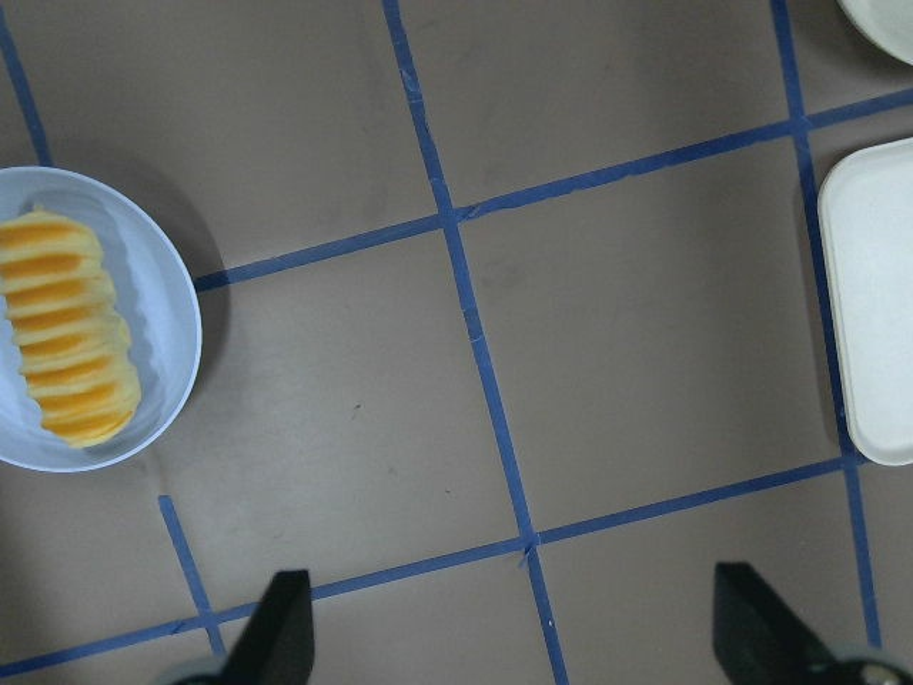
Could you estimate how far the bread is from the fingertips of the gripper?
14.3 inches from the fingertips.
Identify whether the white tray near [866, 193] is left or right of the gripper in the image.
That's right.
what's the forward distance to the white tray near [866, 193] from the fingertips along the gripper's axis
Roughly 11.8 inches ahead of the tips.
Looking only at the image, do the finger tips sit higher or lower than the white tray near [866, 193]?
In the image, the finger tips appear lower than the white tray near [866, 193].
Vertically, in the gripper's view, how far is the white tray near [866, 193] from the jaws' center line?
Jog 4.9 inches up.
